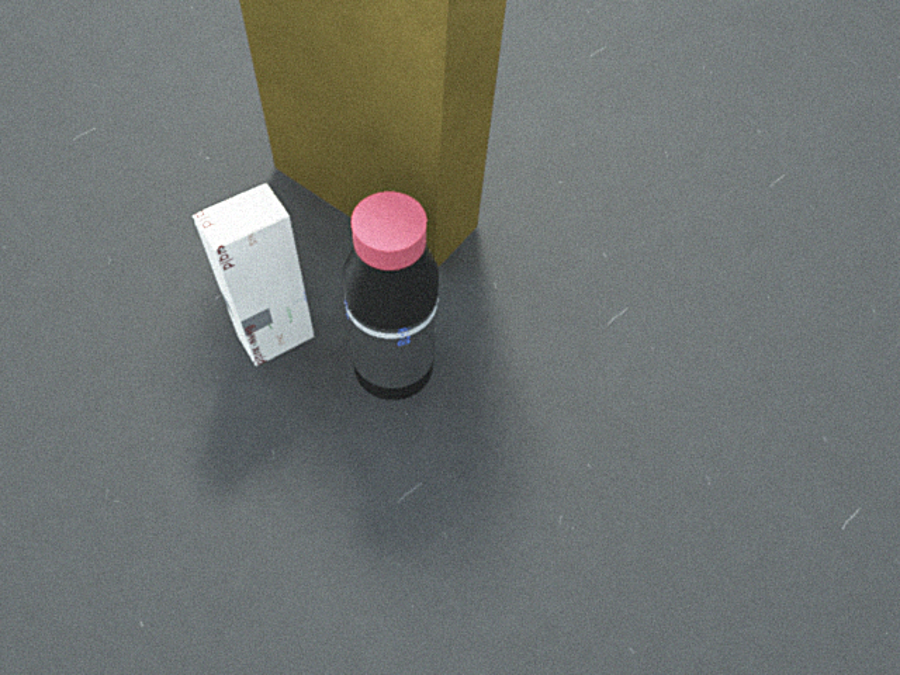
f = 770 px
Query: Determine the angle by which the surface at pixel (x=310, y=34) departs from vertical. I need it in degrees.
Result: roughly 0°
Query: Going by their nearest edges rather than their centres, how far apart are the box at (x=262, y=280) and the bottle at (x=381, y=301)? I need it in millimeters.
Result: roughly 25 mm
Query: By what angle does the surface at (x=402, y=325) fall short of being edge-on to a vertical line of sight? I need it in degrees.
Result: roughly 0°
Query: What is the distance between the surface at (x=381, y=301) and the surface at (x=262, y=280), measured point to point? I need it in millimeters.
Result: roughly 66 mm
